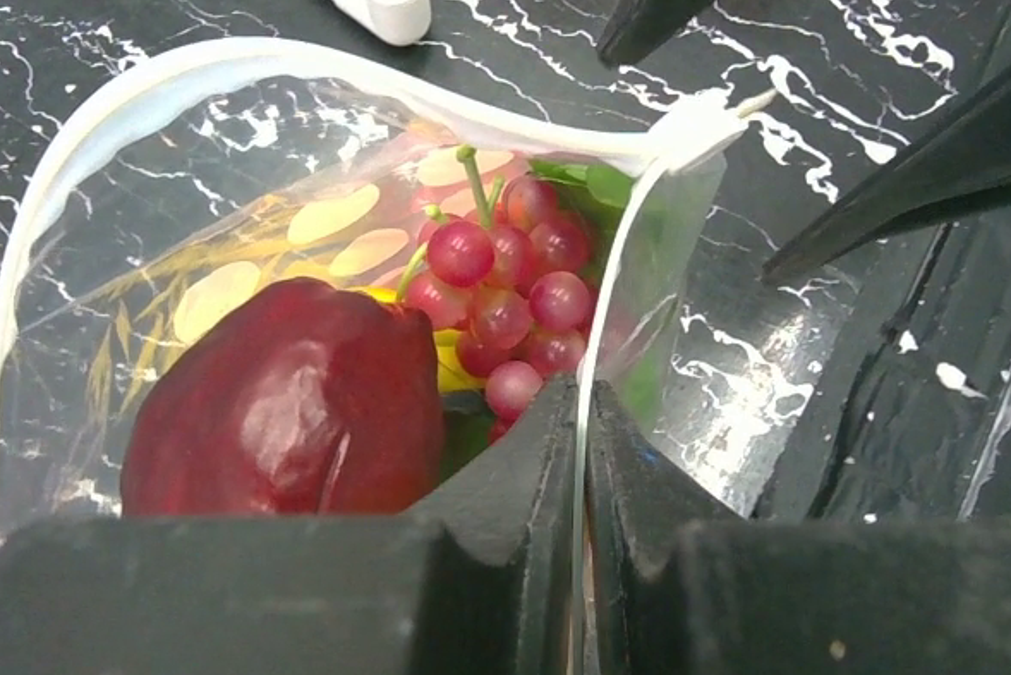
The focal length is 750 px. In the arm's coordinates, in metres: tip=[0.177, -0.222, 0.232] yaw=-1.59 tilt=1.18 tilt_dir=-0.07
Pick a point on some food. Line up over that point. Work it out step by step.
Food: at (287, 423)
Going straight down, the gripper lands at: (527, 474)
Gap right in the picture ≈ -0.062 m
Gap up in the picture ≈ -0.005 m (measured in the arm's xy plane; from this camera angle, the point appears above the landing spot)
Picture right, in the arm's axes = (cos(yaw), sin(yaw)) = (cos(-1.59), sin(-1.59)) = (-0.019, -1.000)
Picture up, in the arm's axes = (-sin(yaw), cos(yaw)) = (1.000, -0.019)
Move = gap right · picture right + gap up · picture up = -0.062 · (-0.019, -1.000) + (-0.005) · (1.000, -0.019) = (-0.004, 0.062) m
New position = tip + move = (0.177, -0.222) + (-0.004, 0.062) = (0.173, -0.160) m
Length of the move = √((-0.004)² + 0.062²) = 0.062 m
Lined up to begin with (within 0.02 m)? 0.062 ≥ 0.02, so no
